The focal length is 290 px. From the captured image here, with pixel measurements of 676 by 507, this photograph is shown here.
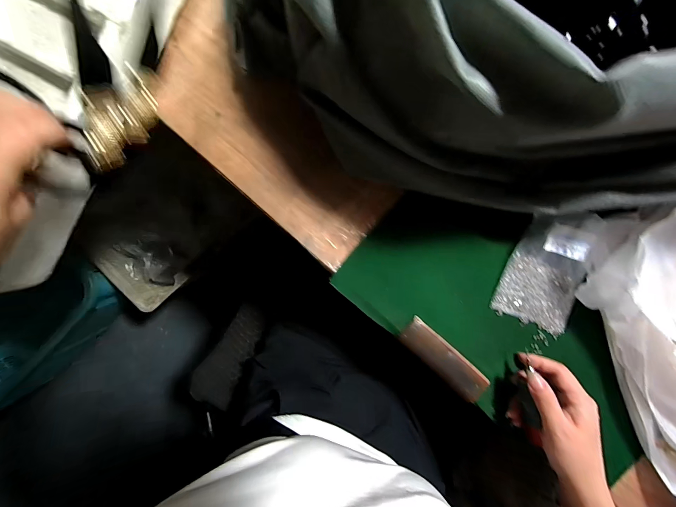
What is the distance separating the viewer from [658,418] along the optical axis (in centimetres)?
32.9

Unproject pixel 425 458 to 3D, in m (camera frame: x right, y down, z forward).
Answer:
(0.124, 0.292, 0.418)

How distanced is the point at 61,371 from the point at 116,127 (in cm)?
126.3

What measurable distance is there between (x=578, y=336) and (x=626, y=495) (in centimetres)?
21.9

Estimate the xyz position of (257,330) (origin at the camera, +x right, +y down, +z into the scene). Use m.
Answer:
(-0.158, 0.152, 0.579)

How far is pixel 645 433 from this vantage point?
34.5 centimetres

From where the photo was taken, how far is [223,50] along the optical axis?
332 mm

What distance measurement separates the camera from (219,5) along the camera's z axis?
327 mm

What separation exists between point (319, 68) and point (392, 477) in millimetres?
369

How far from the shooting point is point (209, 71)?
0.33 meters

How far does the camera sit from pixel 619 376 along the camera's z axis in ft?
1.15

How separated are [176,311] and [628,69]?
1.24 m

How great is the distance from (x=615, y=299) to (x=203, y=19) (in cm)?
55.1

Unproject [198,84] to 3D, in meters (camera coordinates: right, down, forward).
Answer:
(-0.156, -0.190, 0.330)

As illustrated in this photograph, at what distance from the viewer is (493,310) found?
34.4 cm

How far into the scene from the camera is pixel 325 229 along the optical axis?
340 millimetres

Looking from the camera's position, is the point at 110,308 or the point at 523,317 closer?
the point at 523,317

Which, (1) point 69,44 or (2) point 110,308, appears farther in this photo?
(2) point 110,308

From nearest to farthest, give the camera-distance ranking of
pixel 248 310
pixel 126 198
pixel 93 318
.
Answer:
1. pixel 248 310
2. pixel 126 198
3. pixel 93 318

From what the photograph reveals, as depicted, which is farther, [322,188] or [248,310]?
[248,310]

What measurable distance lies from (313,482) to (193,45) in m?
0.44

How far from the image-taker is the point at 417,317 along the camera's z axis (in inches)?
13.44

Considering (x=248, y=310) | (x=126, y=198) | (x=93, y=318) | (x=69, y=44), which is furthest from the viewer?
(x=93, y=318)
